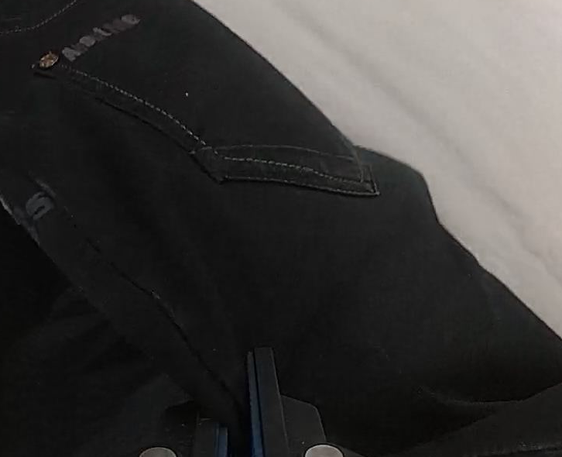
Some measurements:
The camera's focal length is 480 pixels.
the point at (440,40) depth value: 26.0 cm
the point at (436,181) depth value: 22.6 cm
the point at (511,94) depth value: 24.5 cm
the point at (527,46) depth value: 26.0 cm
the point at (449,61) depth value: 25.4 cm
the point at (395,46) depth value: 25.8 cm
